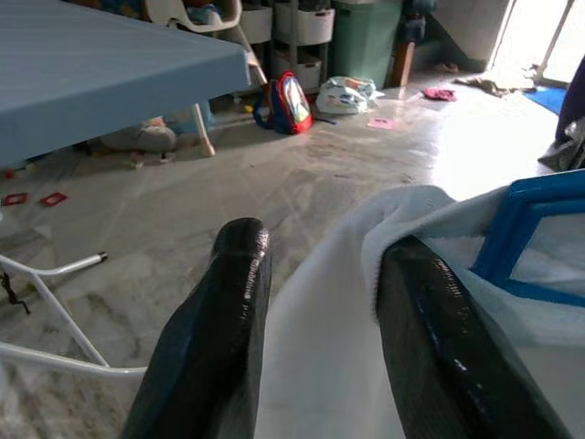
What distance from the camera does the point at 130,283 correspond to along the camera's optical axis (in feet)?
3.578

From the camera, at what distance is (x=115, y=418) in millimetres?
808

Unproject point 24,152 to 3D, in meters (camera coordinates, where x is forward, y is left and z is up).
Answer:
(0.312, 0.230, 0.057)

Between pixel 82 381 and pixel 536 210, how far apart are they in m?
1.028

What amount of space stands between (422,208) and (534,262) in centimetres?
2.9

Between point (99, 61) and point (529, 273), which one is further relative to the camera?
point (99, 61)

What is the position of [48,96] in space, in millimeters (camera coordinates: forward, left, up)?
(315, 211, 106)

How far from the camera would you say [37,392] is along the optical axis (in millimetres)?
845

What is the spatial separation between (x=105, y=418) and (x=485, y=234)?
0.954 m

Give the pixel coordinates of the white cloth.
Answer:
[320,366]

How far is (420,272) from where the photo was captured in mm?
74

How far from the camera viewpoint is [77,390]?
850 millimetres

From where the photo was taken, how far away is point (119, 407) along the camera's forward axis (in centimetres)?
82.5

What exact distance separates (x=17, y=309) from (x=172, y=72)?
951mm

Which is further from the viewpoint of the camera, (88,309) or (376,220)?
(88,309)

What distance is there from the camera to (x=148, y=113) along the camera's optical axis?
0.388 metres

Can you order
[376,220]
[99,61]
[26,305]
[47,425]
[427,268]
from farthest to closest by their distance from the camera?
[26,305]
[47,425]
[99,61]
[376,220]
[427,268]

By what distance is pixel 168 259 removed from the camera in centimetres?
117.3
